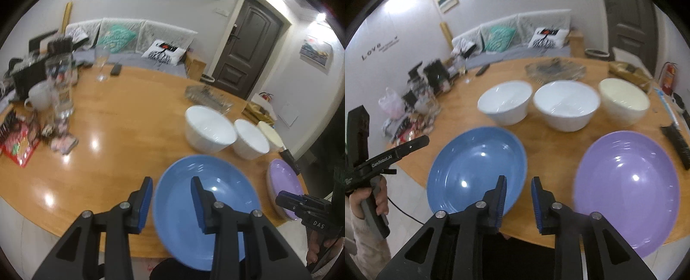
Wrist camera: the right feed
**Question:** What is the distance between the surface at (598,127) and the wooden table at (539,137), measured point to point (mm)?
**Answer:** It comes to 124 millimeters.

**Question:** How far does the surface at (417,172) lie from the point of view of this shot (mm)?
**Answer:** Somewhere near 282 millimeters.

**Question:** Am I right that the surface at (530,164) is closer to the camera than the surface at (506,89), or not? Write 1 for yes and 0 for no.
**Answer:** 1

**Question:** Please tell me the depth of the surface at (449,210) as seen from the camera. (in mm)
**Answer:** Approximately 193 millimeters.

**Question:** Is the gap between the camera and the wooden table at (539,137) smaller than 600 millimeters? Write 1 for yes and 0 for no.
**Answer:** 1

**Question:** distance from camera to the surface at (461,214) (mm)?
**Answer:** It's roughly 70 millimeters from the lens.

